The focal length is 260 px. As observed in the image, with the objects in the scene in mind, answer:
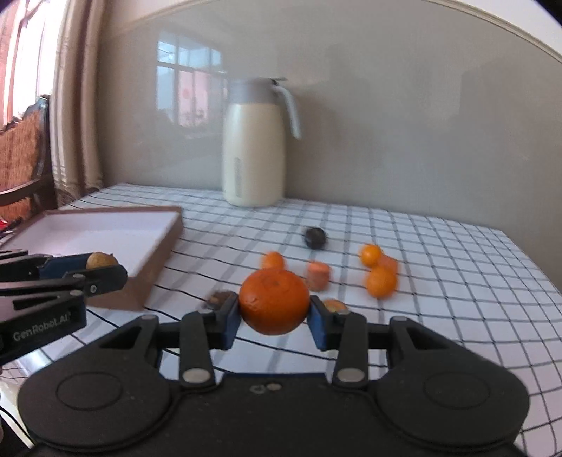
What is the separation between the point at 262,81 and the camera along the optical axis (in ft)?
1.46

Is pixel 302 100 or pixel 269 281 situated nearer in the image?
pixel 269 281

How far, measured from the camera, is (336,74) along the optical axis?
483 millimetres

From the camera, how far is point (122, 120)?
26.46 inches

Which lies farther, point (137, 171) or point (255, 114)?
point (137, 171)

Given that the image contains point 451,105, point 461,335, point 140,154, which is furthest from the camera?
point 140,154

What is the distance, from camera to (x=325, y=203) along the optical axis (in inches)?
23.08

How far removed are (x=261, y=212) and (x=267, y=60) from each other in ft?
1.19

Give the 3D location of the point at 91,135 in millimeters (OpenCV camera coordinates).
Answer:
(-602, -338, 655)

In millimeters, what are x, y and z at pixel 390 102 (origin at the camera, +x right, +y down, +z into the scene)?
(252, -298, 475)

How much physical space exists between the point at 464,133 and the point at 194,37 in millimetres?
713

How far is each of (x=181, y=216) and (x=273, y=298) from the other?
321 mm

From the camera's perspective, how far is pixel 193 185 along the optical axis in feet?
2.26

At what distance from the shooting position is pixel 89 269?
0.460 ft

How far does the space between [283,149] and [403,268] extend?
33.8 cm

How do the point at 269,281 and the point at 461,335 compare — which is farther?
the point at 461,335

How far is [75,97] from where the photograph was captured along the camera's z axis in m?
0.57

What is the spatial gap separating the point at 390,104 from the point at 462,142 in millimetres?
192

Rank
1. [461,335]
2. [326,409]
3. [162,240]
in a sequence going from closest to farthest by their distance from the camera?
1. [326,409]
2. [461,335]
3. [162,240]

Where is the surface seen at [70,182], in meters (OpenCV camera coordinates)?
(-0.675, -0.186, 0.657)

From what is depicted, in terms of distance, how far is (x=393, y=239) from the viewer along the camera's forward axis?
42.8 centimetres

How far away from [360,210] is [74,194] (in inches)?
34.29

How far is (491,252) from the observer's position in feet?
1.25
